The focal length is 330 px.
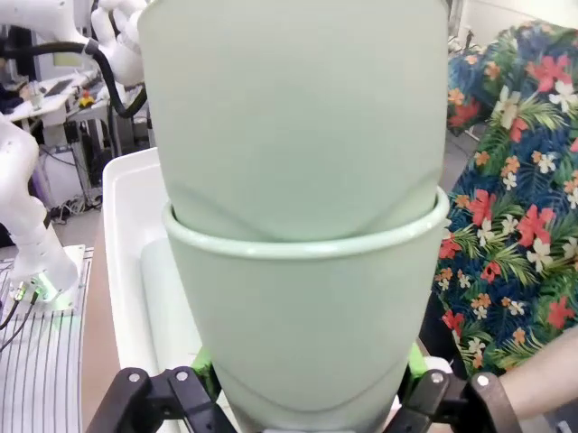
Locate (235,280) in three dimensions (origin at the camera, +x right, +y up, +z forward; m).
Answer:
(-0.009, -0.010, 0.063)

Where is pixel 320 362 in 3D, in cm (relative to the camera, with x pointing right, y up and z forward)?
(0.8, -3.1, 7.0)

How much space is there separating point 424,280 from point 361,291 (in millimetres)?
20

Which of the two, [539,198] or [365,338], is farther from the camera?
[539,198]

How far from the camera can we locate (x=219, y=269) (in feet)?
0.206

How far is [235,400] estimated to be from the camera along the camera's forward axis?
0.092 m

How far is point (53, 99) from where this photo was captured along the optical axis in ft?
5.997

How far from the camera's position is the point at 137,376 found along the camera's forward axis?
8.6cm

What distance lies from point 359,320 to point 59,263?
906 mm

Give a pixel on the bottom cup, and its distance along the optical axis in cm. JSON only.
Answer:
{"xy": [307, 326], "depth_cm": 6.5}

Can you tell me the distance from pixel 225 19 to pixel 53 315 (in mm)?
949

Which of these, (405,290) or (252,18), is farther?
(405,290)

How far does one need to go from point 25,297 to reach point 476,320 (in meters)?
1.048

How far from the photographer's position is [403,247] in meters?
0.060

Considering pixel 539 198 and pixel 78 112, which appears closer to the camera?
pixel 539 198

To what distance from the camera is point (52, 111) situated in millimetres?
1660

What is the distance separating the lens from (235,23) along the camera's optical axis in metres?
0.043

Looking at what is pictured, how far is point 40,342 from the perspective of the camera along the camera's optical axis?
64.8 cm
